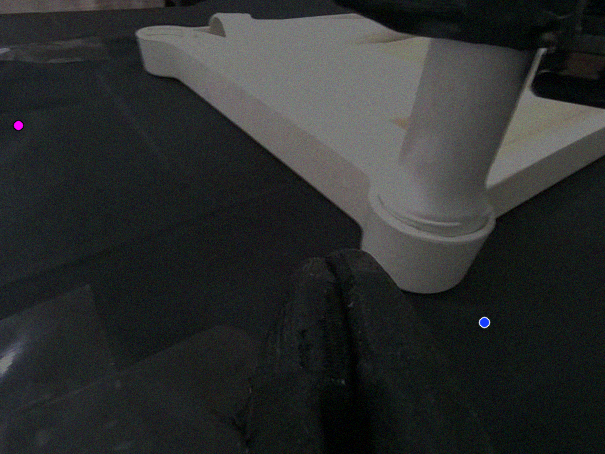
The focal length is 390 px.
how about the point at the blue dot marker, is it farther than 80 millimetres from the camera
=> yes
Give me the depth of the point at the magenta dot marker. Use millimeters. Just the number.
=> 286
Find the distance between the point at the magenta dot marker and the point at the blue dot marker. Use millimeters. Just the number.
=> 339
